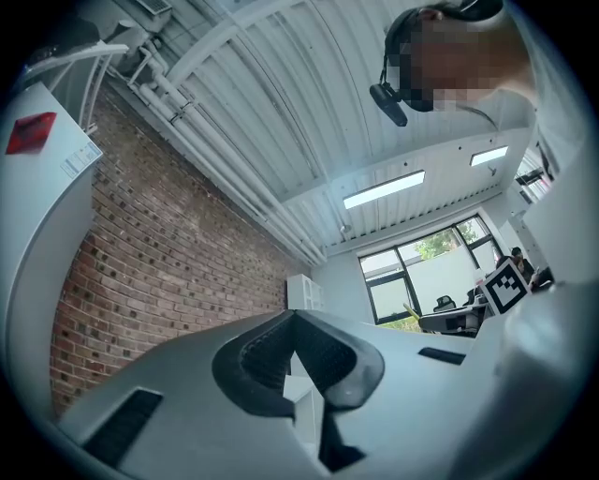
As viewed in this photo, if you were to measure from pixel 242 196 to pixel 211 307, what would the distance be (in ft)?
3.920

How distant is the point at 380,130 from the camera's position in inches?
51.75

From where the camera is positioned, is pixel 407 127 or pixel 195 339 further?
pixel 407 127

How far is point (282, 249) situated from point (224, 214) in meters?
1.227

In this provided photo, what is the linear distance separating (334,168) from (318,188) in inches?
14.56

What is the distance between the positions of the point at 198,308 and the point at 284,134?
1862 mm

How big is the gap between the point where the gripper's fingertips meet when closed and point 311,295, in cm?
215.5

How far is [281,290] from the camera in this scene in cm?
198.4

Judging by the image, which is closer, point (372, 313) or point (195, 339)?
point (195, 339)

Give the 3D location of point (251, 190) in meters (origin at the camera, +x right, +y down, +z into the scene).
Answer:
(-0.540, -0.569, 1.517)

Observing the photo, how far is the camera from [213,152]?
3.575ft

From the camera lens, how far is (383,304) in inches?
107.46

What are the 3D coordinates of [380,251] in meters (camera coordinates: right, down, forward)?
(2.069, 0.281, 3.276)

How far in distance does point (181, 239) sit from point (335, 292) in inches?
112.97

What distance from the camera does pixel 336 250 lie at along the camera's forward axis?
3.352 m

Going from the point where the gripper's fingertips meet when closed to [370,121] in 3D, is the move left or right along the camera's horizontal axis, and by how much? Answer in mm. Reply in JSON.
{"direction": "right", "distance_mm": 811}

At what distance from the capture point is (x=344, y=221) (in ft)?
8.965

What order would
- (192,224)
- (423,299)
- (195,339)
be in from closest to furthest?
1. (195,339)
2. (192,224)
3. (423,299)

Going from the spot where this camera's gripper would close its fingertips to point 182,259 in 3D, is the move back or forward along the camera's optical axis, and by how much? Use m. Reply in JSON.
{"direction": "forward", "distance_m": 0.769}

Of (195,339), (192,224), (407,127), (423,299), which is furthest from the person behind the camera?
(423,299)

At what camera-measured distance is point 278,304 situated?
1.811m

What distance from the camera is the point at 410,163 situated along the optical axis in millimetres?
1663

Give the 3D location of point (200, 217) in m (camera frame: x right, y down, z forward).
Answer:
(-0.887, -0.206, 1.124)

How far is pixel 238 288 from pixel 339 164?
191.1cm

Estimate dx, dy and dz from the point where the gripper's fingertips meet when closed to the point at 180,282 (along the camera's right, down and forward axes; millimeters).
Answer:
(-845, 244, 695)

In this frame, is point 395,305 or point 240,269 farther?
point 395,305

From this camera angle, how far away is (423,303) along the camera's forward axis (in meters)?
2.262
